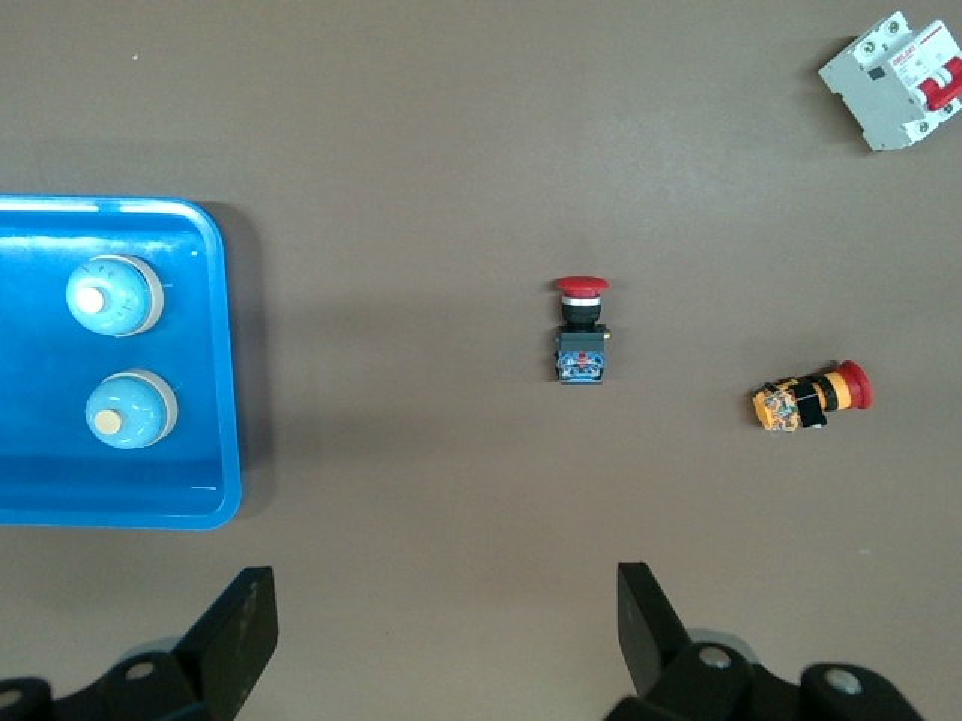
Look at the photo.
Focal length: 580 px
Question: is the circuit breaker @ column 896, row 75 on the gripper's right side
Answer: Yes

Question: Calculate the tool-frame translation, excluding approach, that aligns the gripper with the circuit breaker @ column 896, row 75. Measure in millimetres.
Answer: Right by 266 millimetres / up by 213 millimetres

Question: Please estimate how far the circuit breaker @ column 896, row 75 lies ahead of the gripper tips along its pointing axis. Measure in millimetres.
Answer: ~214 millimetres

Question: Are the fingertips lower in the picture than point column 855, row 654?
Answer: No

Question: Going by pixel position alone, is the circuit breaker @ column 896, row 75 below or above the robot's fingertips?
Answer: Above

